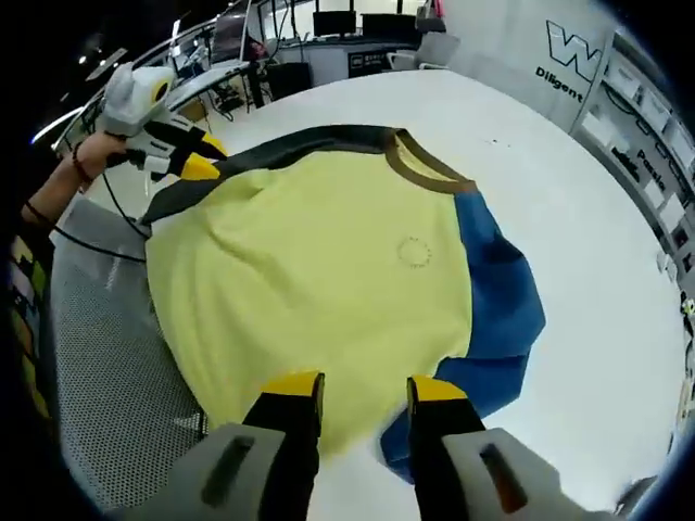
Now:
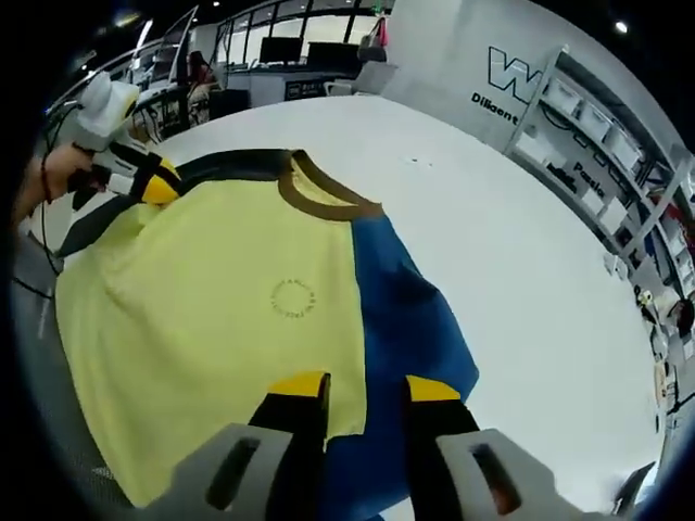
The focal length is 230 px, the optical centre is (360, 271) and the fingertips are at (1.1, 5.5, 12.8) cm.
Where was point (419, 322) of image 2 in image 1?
[509, 278]
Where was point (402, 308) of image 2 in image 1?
[498, 265]
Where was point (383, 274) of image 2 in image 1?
[482, 238]
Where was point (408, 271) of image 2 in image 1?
[500, 238]
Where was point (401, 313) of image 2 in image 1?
[497, 268]
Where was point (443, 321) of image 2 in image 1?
[527, 277]
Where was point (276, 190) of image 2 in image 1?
[385, 162]
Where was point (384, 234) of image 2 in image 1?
[480, 207]
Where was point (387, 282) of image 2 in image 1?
[485, 245]
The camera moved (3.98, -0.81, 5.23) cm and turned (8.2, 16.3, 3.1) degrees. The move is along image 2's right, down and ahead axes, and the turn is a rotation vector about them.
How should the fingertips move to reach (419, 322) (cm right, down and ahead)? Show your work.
Match in image 1: (509, 278)
Lens distortion: too large to triangulate
Depth ≈ 14.8 cm
Right of the camera ≈ 4.0 cm
Down from the camera ≈ 3.5 cm
Offset = (right, down, depth) - fingertips = (4.0, 3.5, 14.8) - (1.1, 5.5, 12.8) = (2.9, -2.0, 2.0) cm
Is that point where the fingertips would close? no
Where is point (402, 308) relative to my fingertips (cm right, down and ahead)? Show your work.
Match in image 1: (498, 265)
Lens distortion: too large to triangulate
Depth ≈ 15.9 cm
Right of the camera = (x - centre x) · depth / focal length = (402 - 360) · 15.9 / 230 = 2.9 cm
Down from the camera = (y - centre y) · depth / focal length = (308 - 271) · 15.9 / 230 = 2.6 cm
Offset = (right, down, depth) - fingertips = (2.9, 2.6, 15.9) - (1.1, 5.5, 12.8) = (1.8, -2.9, 3.1) cm
Is that point where the fingertips would close? no
